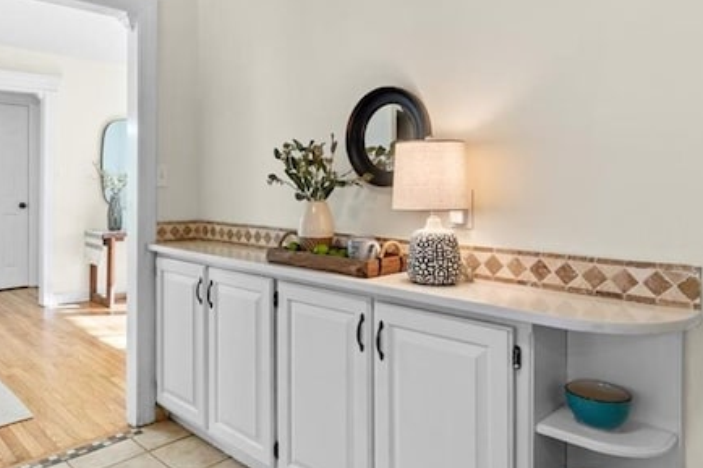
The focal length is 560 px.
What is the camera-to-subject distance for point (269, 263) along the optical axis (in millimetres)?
2253

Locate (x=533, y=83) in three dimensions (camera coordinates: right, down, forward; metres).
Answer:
(0.59, -0.50, 1.87)

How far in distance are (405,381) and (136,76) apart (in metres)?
2.11

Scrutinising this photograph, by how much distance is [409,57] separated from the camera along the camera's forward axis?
2204 mm

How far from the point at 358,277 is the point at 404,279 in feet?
0.51

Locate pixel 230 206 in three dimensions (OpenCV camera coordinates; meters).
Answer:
(-0.67, -0.15, 3.03)

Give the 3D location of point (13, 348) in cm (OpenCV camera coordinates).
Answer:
(-251, 86, 402)

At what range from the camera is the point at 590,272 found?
5.86 feet

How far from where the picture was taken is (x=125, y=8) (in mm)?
2772

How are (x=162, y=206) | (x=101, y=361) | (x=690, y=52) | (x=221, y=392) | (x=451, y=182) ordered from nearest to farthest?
(x=690, y=52), (x=451, y=182), (x=221, y=392), (x=162, y=206), (x=101, y=361)

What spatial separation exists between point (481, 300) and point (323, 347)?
678 millimetres

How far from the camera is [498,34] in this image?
194cm

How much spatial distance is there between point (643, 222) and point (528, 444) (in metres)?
0.70

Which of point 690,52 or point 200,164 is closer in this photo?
point 690,52

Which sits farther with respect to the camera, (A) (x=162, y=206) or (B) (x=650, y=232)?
(A) (x=162, y=206)

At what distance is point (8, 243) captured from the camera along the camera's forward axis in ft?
19.6

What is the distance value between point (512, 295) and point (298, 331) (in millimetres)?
811

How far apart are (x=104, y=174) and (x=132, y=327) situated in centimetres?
330

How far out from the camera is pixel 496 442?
5.38 feet

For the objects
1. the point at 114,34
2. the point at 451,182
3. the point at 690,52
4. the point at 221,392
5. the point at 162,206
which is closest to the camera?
the point at 690,52

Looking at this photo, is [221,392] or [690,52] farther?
[221,392]

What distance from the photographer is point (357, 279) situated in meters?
1.95

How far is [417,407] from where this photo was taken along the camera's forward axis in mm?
1804
